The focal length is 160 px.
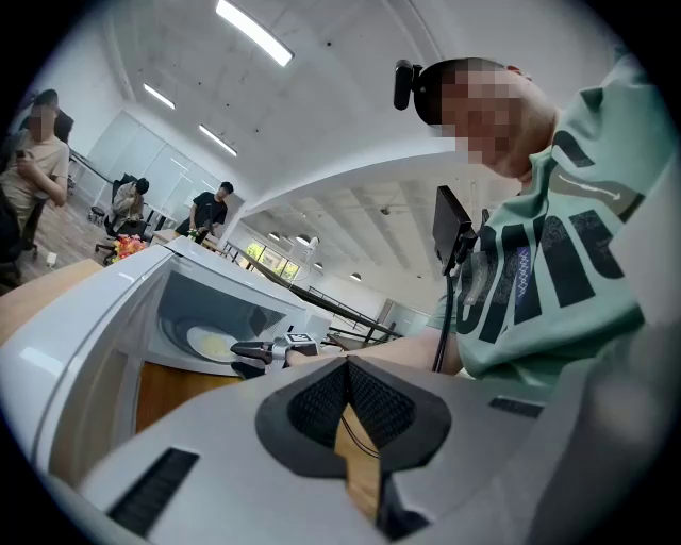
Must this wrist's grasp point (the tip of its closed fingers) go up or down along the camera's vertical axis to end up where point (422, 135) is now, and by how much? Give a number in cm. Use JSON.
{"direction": "up", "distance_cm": 118.4}

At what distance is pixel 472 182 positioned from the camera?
174.1 cm

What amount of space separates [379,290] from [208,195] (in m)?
5.828

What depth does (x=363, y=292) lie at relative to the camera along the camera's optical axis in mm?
6311

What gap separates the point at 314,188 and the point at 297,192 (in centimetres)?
41.7

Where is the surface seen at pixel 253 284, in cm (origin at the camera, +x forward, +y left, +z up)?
(35.8, 21.2, -2.1)

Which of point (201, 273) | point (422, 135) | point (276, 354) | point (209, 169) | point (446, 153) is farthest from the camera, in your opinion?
point (209, 169)

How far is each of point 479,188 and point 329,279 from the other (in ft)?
19.393

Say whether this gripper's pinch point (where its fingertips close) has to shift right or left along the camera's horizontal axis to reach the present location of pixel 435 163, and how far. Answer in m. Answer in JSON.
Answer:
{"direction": "right", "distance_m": 0.608}

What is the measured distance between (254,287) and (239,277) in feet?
0.168

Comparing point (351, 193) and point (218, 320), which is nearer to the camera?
point (218, 320)

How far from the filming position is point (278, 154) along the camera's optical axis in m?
3.557

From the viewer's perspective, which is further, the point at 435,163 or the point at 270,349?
the point at 435,163

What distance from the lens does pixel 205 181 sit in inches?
130.29

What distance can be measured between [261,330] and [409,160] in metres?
1.303

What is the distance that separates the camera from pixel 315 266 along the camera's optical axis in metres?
6.984

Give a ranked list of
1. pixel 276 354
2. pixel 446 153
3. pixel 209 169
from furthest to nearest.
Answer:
pixel 209 169
pixel 446 153
pixel 276 354

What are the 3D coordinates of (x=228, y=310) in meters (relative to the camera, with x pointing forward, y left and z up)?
(0.466, 0.380, -0.115)

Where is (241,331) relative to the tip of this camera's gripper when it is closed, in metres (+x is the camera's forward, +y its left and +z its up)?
(0.378, 0.358, -0.139)

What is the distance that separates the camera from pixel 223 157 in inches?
137.13

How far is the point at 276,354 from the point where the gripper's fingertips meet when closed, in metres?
0.286

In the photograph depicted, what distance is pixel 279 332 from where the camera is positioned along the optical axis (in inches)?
16.10

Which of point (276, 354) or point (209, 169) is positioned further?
point (209, 169)

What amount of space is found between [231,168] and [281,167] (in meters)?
1.556

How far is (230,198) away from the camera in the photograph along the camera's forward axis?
411.6 cm

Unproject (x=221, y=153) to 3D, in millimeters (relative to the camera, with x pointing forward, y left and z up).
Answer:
(3396, 3543, 3606)

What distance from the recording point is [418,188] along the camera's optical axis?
2.727 meters
